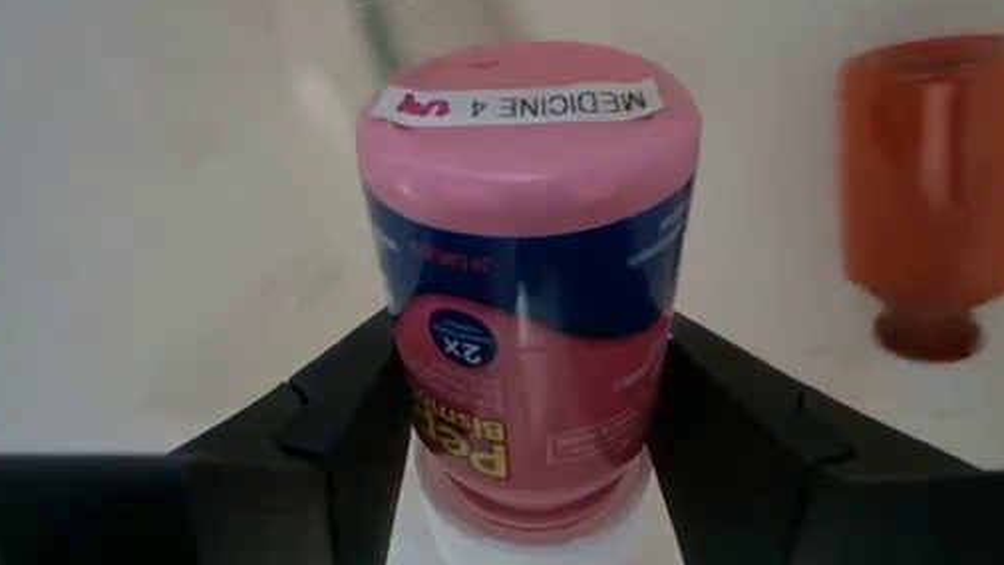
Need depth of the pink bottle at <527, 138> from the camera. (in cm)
The camera is 6.7 cm from the pink bottle at <527, 138>.
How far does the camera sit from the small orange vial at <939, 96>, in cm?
16.6 cm, roughly.
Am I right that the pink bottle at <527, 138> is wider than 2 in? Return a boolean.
False
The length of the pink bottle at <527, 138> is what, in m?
0.068 m, roughly.
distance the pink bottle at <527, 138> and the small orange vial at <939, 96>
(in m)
Somewhere around 0.156 m.
